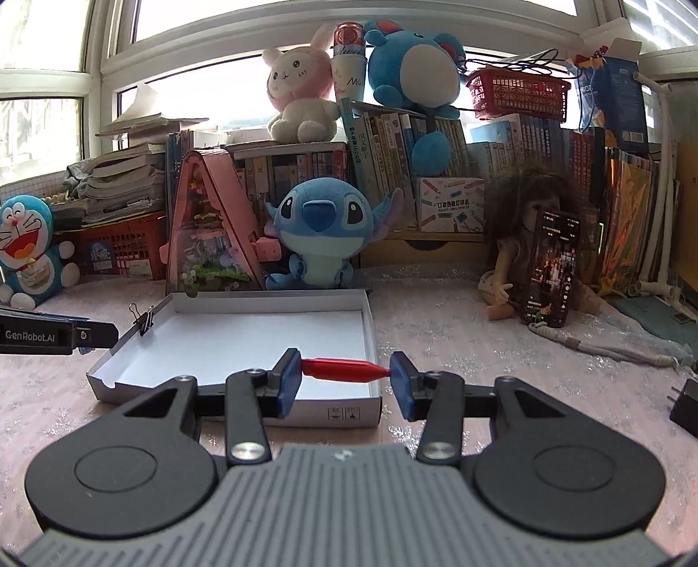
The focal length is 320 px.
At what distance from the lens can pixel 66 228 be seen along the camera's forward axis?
0.53 meters

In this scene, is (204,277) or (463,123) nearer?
(204,277)

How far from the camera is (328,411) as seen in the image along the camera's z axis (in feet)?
0.84

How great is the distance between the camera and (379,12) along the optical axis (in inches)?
21.89

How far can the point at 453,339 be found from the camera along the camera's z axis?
396 millimetres

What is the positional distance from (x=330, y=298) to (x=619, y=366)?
41.3 centimetres

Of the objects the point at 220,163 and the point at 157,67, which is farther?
the point at 157,67

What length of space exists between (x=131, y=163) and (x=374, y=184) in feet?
1.57

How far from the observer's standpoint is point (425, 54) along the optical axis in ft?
1.63

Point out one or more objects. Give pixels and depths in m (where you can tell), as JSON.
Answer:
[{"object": "phone", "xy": [554, 271], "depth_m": 0.409}, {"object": "black binder clip", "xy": [145, 322], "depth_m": 0.377}, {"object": "black charger", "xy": [687, 406]}, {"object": "slim red plastic stick", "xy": [344, 369], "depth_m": 0.131}, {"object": "white cable", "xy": [616, 352]}]

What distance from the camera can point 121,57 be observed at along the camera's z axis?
59.5 centimetres

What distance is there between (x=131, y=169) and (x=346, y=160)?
1.379 feet

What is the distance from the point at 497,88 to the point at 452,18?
25.0 cm

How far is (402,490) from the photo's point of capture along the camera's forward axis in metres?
0.05

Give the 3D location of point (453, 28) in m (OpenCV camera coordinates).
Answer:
(0.246, -0.594, 0.563)

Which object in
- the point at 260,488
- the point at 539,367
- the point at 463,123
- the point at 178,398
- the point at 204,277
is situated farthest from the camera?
the point at 463,123

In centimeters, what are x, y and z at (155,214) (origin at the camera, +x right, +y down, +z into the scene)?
(-37.5, -13.2, 54.5)

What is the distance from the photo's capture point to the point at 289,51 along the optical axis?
0.57 m
